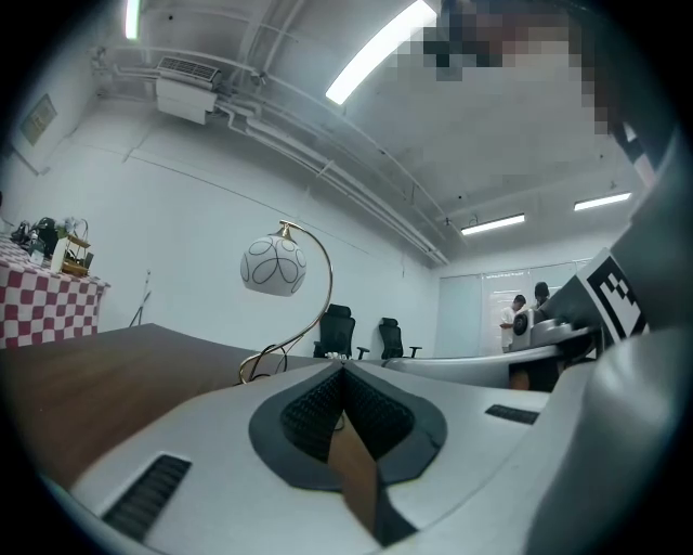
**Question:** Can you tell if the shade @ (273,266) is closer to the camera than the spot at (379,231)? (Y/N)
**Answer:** Y

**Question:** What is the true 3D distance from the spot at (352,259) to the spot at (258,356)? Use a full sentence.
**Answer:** The estimated distance from the spot at (258,356) to the spot at (352,259) is 2.31 meters.

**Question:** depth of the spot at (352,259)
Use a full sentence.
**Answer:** The distance between the camera and the spot at (352,259) comes out to 2.53 meters.

